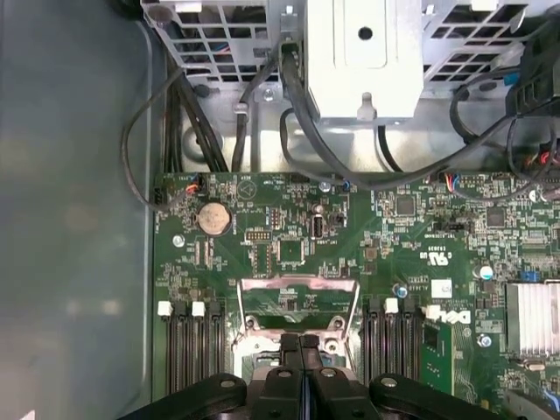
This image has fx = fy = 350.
Find the depth of the point at x=438, y=39. (Unit: centimeters) Tell me briefly.
It's 18.1 cm away.
Find the depth of the point at x=205, y=403. (Unit: centimeters) Tell me briefly.
It's 9.2 cm away.
Find the depth of the point at x=171, y=319. (Unit: centimeters) Tell me briefly.
It's 21.5 cm away.
